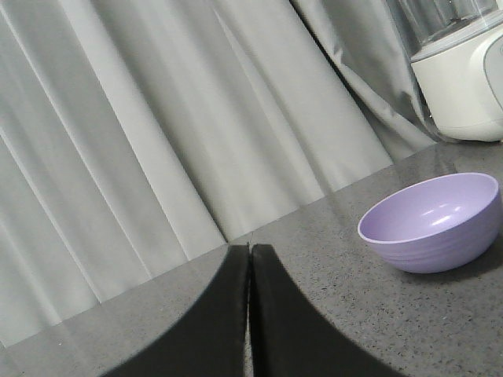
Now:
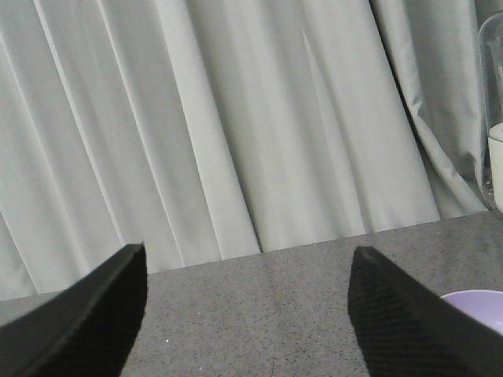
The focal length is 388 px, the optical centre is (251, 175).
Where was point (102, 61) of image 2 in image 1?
[23, 82]
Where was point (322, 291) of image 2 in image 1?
[283, 251]
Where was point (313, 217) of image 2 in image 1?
[269, 193]
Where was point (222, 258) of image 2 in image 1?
[188, 258]
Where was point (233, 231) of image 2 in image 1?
[193, 226]
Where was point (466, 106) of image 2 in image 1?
[387, 46]
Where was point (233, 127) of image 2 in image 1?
[169, 119]
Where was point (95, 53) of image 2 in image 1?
[15, 75]
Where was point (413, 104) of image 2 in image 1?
[335, 53]
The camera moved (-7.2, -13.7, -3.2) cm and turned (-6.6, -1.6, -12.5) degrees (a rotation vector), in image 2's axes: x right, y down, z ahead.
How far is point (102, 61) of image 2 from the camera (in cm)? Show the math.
In image 1: (23, 82)
Lens distortion: small
With the camera's turn undone = (23, 82) rotated by (6.6, 1.6, 12.5) degrees = (59, -13)
Parallax in y = -13 - 61 = -74 px
Pixels from centre = -13 - 175 = -188 px
Depth = (focal length × move down - pixels from centre × move ahead) / parallax = (388 × (-13.7) - (-188) × (-3.2)) / (-74) = (-5315.6 - 601.6) / (-74) = -5917.2 / (-74) = 80.0 cm
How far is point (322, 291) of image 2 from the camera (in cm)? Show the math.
In image 1: (283, 251)
Lens distortion: small
With the camera's turn undone = (283, 251) rotated by (6.6, 1.6, 12.5) degrees = (281, 212)
Parallax in y = 212 - 291 = -79 px
Pixels from centre = 212 - 175 = 37 px
Depth = (focal length × move down - pixels from centre × move ahead) / parallax = (388 × (-13.7) - 37 × (-3.2)) / (-79) = (-5315.6 - (-118.4)) / (-79) = -5197.2 / (-79) = 65.8 cm
